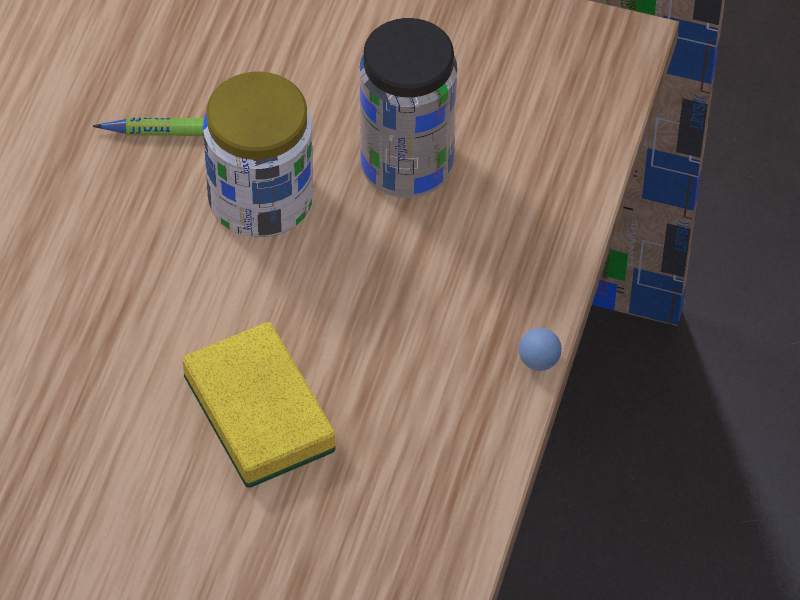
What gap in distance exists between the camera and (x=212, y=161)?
8.262 ft

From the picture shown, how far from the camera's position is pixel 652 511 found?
3233 millimetres

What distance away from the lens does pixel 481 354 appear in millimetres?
2515

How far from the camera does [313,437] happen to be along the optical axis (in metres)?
2.441

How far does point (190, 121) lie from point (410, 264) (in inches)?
8.54

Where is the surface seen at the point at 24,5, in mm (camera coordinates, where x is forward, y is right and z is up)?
(2707, -308, 241)

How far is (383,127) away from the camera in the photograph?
2.525 m

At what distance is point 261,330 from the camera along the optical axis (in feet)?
8.186

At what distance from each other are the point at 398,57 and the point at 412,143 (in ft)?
0.243

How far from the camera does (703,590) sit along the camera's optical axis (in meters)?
3.183

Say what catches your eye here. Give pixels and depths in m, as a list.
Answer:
- jar [407, 108]: 2.498 m

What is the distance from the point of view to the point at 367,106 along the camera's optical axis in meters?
2.523

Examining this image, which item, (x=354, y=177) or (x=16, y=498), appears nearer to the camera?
(x=16, y=498)

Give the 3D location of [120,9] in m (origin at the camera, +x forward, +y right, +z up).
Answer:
(2.706, -0.229, 0.238)

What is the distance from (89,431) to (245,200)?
0.217 metres

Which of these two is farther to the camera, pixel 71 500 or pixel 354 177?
pixel 354 177

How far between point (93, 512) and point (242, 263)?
24.8 cm
